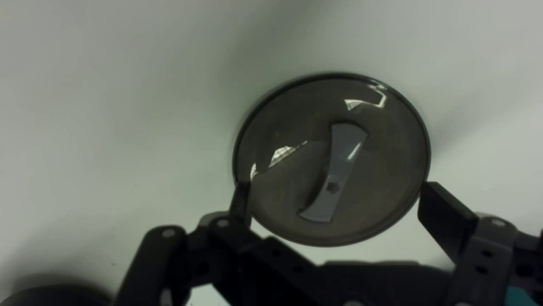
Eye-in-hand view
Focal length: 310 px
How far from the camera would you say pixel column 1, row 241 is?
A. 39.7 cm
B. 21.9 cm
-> B. 21.9 cm
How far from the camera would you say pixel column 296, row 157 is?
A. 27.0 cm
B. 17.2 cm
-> B. 17.2 cm
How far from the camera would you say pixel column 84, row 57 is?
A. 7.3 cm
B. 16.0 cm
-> B. 16.0 cm
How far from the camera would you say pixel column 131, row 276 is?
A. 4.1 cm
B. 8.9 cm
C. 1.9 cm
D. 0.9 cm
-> B. 8.9 cm
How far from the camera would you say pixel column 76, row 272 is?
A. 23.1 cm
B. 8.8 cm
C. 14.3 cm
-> A. 23.1 cm
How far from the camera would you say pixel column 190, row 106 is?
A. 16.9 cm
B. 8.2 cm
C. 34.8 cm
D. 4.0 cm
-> A. 16.9 cm
